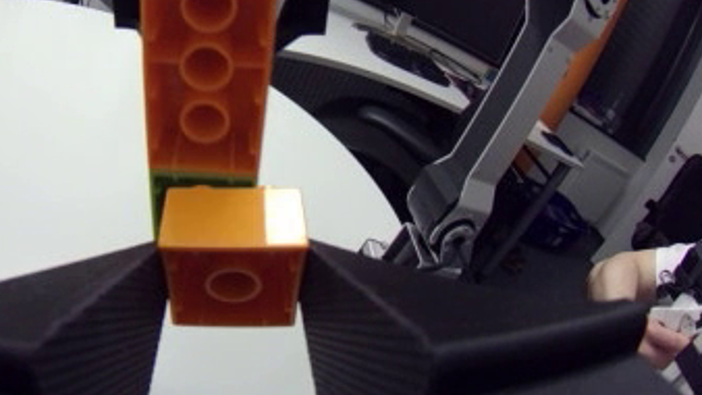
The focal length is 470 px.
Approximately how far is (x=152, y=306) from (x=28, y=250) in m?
0.36

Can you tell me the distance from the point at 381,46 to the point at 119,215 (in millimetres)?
1299

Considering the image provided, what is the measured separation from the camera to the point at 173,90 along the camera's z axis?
10.8 cm

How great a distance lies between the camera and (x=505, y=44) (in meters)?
1.90

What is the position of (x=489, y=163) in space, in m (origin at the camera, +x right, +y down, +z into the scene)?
(0.145, -0.031, 0.477)

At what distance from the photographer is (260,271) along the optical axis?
96 mm

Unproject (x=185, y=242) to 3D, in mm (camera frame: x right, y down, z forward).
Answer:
(-32, 9, 90)

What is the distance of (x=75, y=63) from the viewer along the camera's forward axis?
2.017ft

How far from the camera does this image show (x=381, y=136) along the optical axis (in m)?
1.19

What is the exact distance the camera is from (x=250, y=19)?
0.333ft

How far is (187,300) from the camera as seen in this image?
98mm

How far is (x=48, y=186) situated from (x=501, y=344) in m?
0.49

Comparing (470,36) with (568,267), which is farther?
(568,267)

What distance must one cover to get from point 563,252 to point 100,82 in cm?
291.0

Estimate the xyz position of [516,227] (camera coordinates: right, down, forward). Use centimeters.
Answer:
(73.3, 14.8, 199.5)

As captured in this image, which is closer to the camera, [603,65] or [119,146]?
[119,146]

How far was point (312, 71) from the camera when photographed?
1.42 metres

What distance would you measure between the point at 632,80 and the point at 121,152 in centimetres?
336.6

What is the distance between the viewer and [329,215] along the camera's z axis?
2.119ft

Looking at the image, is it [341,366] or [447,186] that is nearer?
[341,366]

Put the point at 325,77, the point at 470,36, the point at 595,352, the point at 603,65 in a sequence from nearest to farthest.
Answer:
the point at 595,352
the point at 325,77
the point at 470,36
the point at 603,65

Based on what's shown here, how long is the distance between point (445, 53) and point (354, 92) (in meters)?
0.93

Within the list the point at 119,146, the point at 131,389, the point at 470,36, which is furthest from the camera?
the point at 470,36
